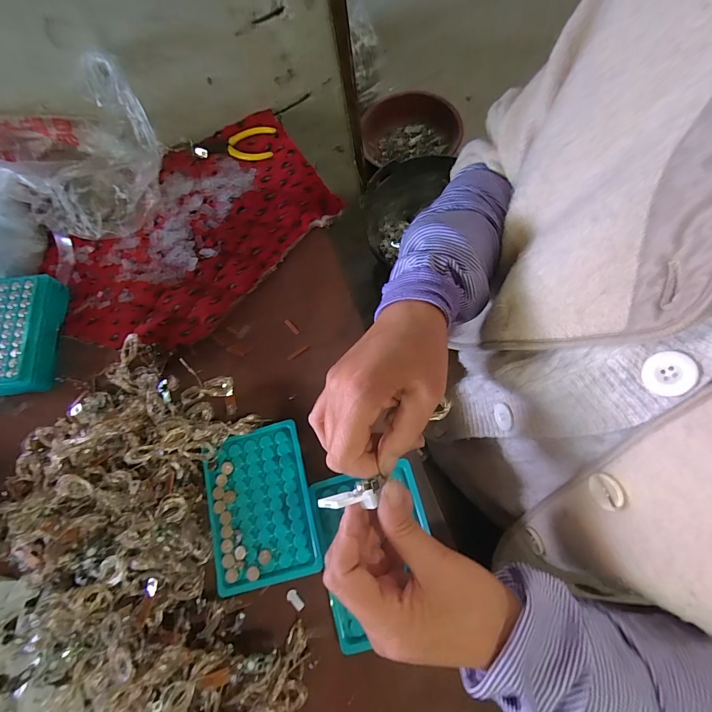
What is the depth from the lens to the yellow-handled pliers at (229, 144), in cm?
45.6
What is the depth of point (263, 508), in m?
0.315
